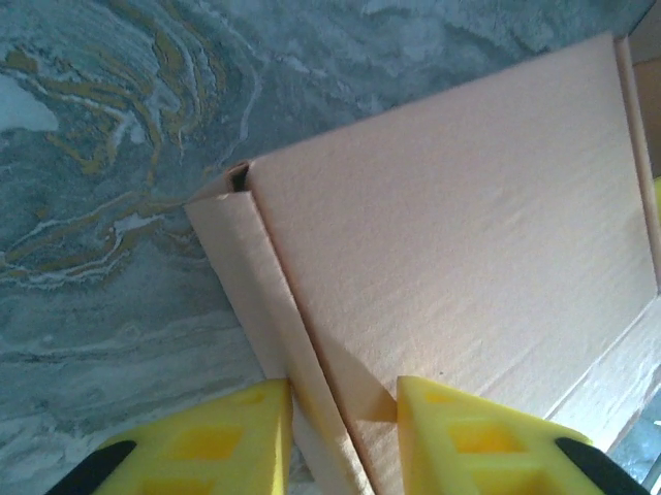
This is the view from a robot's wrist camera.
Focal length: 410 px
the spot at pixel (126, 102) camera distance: 0.098 metres.
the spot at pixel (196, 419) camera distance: 0.071 metres.
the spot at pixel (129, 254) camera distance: 0.100 metres.
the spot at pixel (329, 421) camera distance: 0.084 metres.
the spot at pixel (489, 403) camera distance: 0.074 metres.
